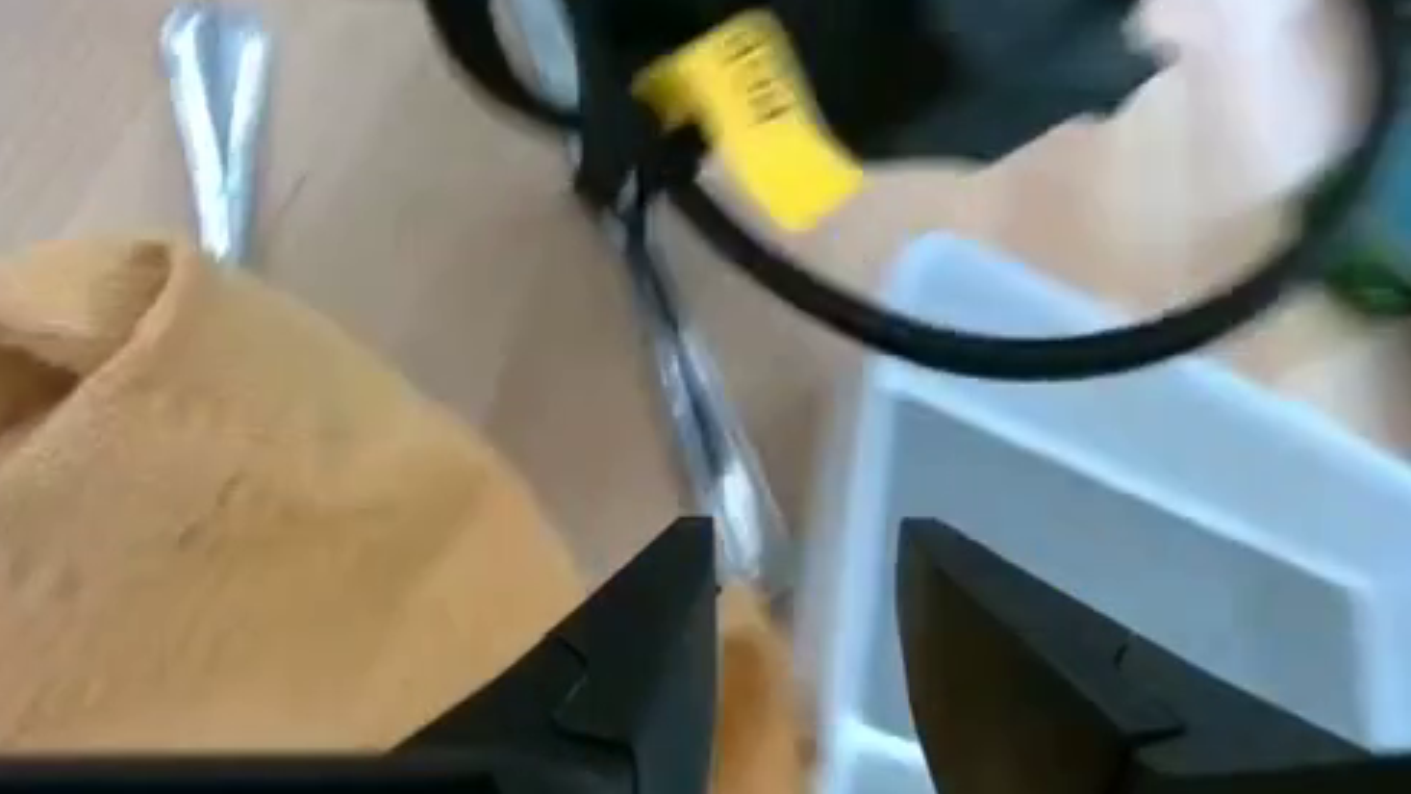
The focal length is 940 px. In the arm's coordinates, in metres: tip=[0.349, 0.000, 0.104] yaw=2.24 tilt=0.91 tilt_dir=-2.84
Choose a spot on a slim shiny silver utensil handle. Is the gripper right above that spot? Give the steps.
Slim shiny silver utensil handle: pixel (214, 38)
Going straight down, the gripper lands at: (557, 709)
Error right in the image ≈ -0.097 m
Error up in the image ≈ 0.145 m
Image right, in the arm's axes = (cos(yaw), sin(yaw)) = (cos(2.24), sin(2.24)) = (-0.620, 0.784)
Image up, in the arm's axes = (-sin(yaw), cos(yaw)) = (-0.784, -0.620)
Move = error right · image right + error up · image up = -0.097 · (-0.620, 0.784) + 0.145 · (-0.784, -0.620) = (-0.054, -0.166) m
Goal = tip + move = (0.349, 0.000) + (-0.054, -0.166) = (0.295, -0.166) m
Length of the move = √((-0.054)² + (-0.166)²) = 0.175 m
Lined up (within 0.02 m)? 0.175 ≥ 0.02, so no
